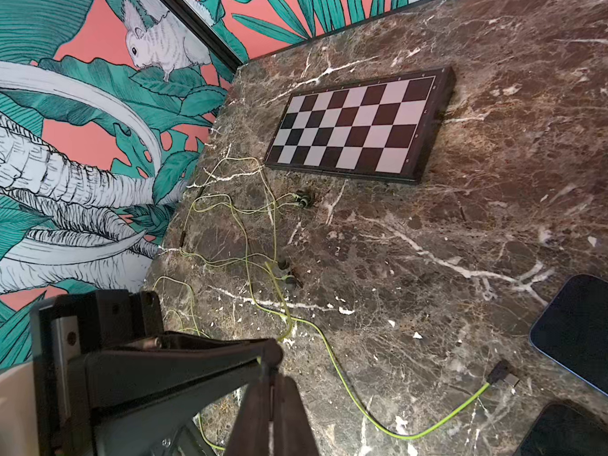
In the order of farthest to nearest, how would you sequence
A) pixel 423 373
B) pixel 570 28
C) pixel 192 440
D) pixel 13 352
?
pixel 13 352 → pixel 192 440 → pixel 570 28 → pixel 423 373

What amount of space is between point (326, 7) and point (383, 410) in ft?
2.121

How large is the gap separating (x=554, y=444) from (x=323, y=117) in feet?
1.405

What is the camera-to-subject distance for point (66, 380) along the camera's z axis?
0.122 meters

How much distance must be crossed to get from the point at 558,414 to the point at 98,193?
0.814m

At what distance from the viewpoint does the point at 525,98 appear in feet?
1.182

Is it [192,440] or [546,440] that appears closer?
[546,440]

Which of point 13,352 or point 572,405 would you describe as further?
point 13,352

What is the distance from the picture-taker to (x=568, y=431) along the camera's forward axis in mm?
254

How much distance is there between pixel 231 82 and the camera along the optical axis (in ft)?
2.832

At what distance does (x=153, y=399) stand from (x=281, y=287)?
33.4 cm

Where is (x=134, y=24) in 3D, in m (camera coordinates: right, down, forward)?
(-0.398, -0.446, 0.654)

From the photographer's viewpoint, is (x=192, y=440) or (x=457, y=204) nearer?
(x=457, y=204)

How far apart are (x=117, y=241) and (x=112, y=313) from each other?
663 millimetres

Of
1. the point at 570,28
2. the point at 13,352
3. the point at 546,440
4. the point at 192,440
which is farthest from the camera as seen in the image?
the point at 13,352

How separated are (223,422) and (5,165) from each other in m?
0.618

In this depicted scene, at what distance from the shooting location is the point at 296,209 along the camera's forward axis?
500mm

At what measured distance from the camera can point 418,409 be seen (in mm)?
314

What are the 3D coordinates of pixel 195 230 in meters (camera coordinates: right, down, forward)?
(-0.248, 0.004, 0.657)

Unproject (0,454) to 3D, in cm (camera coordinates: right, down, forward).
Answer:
(-8.9, 6.2, 7.9)

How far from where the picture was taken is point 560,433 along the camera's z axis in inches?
10.07

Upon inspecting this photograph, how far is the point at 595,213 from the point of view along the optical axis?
11.59 inches

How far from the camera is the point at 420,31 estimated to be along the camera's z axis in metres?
0.480
